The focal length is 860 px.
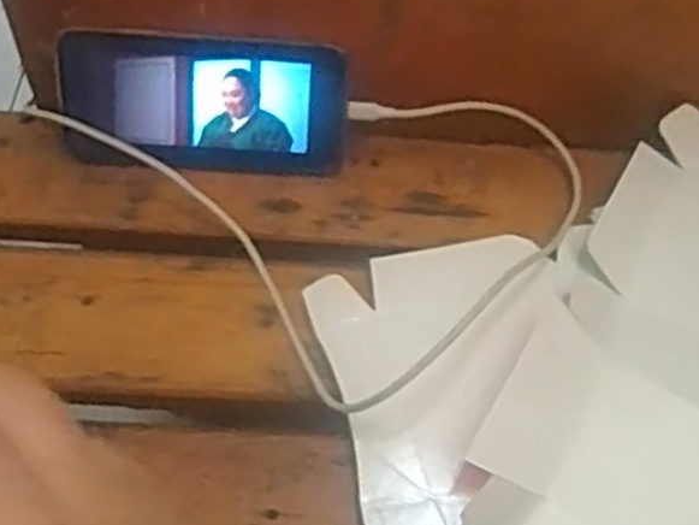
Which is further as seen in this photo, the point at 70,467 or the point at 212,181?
the point at 212,181

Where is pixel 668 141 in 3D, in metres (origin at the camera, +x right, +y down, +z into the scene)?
(0.198, -0.075, 0.532)

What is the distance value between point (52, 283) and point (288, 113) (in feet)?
0.552

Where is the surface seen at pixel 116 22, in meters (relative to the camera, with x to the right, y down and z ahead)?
(-0.131, -0.135, 0.485)

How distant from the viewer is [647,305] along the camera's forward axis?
481mm

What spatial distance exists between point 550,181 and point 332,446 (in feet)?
0.730

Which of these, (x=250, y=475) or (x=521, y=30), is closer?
(x=250, y=475)

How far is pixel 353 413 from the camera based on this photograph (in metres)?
0.432

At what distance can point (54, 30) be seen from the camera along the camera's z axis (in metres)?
0.498

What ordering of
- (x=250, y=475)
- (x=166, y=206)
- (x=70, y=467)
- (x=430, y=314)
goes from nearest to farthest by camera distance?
(x=70, y=467) < (x=250, y=475) < (x=430, y=314) < (x=166, y=206)

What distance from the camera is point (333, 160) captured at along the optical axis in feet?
1.762

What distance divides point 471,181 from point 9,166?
0.283m

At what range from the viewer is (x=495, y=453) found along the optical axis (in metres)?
0.421

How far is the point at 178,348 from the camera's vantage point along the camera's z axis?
1.513ft

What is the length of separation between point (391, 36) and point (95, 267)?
0.702 feet

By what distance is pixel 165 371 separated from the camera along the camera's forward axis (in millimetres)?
454

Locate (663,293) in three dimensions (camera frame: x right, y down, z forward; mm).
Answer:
(179, 18, 488)

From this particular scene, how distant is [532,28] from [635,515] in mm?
267

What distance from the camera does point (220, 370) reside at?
0.458 metres

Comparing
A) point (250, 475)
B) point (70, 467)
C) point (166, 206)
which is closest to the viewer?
point (70, 467)

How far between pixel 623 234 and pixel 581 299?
2.19 inches

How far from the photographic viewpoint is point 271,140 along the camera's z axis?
1.723 feet
